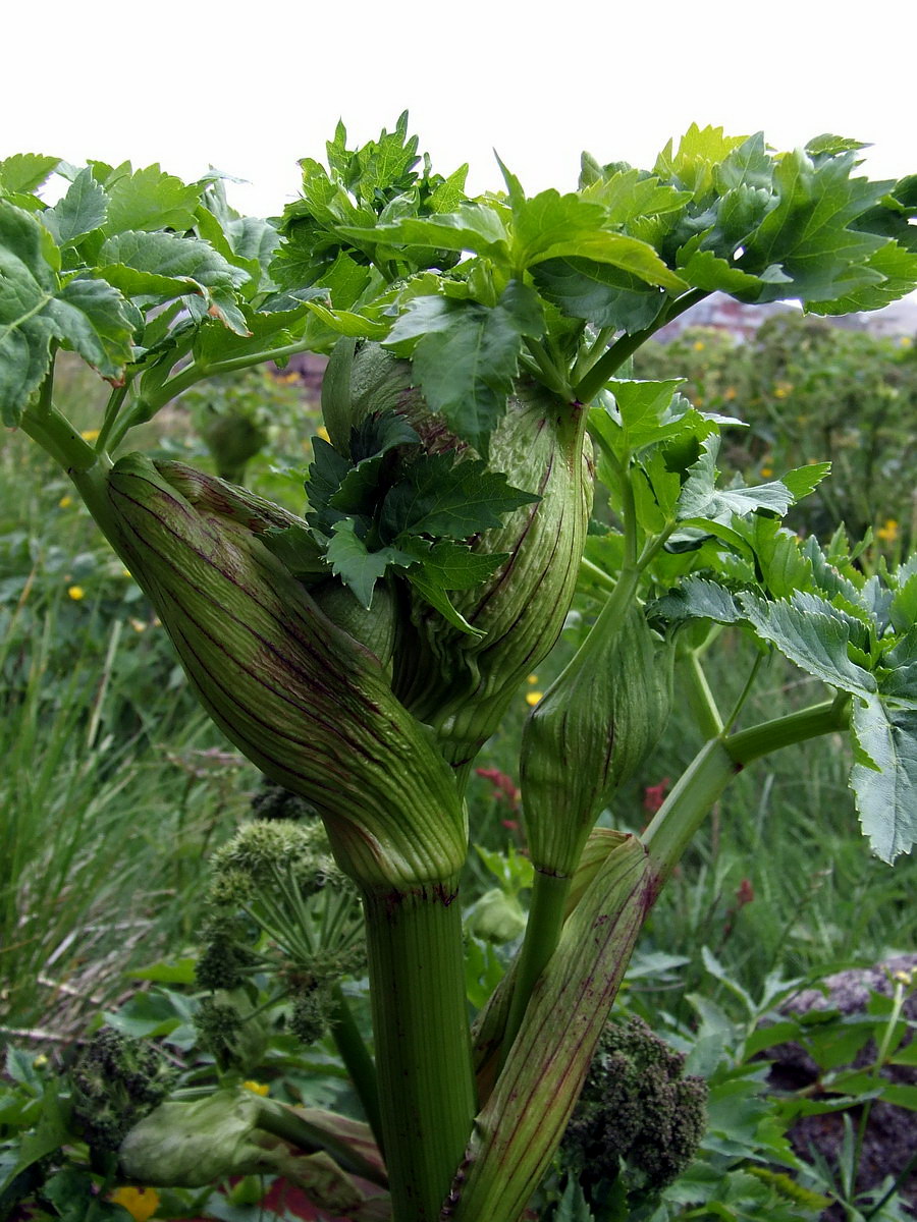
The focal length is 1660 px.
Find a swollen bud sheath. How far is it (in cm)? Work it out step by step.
Location: (287, 674)
Endpoints: (122, 458), (441, 876)
Apparent size = √((441 - 122)² + (876 - 458)²) = 526 px
Actual size ≈ 17.6 cm
Distance = focal length · actual size / apparent size = 1660 · 17.6 / 526 = 55.5 cm
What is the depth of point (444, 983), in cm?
59.3
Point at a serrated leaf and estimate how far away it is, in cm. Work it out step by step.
Location: (469, 355)
Endpoints: (452, 428), (509, 281)
Apparent size = √((509 - 452)² + (428 - 281)²) = 158 px
Actual size ≈ 4.8 cm
Distance = focal length · actual size / apparent size = 1660 · 4.8 / 158 = 50.4 cm
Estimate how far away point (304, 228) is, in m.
0.588
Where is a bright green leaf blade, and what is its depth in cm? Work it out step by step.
Location: (444, 231)
Endpoints: (338, 231), (505, 231)
Apparent size = 505 - 338 = 167 px
Actual size ≈ 5.1 cm
Distance = focal length · actual size / apparent size = 1660 · 5.1 / 167 = 50.7 cm
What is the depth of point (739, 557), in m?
0.654
